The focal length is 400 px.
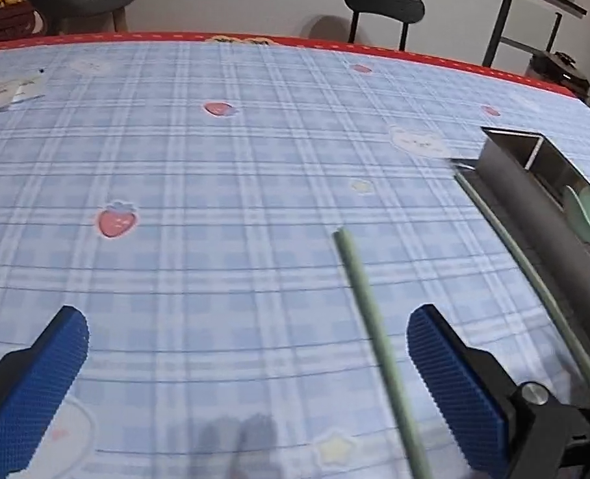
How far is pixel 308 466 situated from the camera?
0.502ft

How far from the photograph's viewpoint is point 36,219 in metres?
0.214

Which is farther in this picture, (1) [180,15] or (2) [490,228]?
(1) [180,15]

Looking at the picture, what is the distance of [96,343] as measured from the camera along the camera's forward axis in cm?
17.1

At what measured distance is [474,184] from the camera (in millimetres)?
329

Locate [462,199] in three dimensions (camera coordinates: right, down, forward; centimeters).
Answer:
(13.9, -3.0, 30.9)

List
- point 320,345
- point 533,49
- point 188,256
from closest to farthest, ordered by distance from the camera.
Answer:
point 320,345 < point 188,256 < point 533,49

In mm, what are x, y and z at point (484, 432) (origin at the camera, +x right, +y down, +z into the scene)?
(40, 41, 70)

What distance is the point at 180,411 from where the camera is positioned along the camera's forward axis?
159 millimetres

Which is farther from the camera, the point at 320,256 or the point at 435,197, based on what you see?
the point at 435,197

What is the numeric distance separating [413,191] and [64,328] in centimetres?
26.9

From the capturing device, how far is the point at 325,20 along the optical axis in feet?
3.866

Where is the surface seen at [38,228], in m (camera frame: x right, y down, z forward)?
(-0.156, -0.003, 0.209)

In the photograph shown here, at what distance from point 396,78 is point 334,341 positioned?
1.276 feet

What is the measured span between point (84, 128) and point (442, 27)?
1404 millimetres

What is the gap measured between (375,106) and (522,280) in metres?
0.235

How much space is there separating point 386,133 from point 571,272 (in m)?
0.210

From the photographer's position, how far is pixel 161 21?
104.9 centimetres

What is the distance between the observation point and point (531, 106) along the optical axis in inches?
20.68

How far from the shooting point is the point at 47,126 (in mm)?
281

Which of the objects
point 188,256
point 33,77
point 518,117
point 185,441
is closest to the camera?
point 185,441

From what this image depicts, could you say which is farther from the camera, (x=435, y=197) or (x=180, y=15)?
(x=180, y=15)

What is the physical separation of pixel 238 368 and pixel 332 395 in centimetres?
4.6
